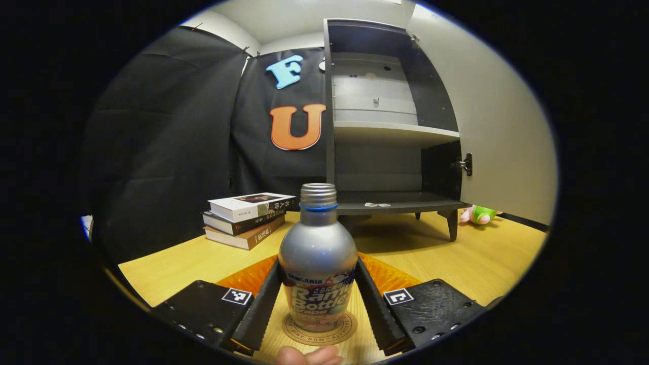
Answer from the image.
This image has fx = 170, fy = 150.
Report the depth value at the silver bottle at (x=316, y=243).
9.6 centimetres.
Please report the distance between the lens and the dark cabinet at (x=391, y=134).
33.7 centimetres.
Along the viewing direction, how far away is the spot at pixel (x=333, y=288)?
9.2 centimetres.
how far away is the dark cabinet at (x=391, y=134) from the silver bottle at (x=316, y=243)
33.8 centimetres.
